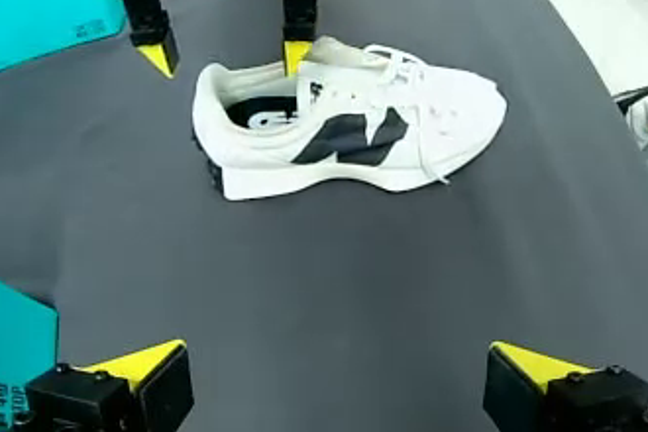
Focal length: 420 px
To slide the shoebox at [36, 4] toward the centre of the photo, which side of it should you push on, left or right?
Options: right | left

left

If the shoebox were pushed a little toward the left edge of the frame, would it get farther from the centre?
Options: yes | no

yes

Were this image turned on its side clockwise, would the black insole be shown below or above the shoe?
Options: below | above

above

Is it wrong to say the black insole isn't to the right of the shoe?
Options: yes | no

no

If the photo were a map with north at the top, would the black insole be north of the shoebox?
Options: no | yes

no

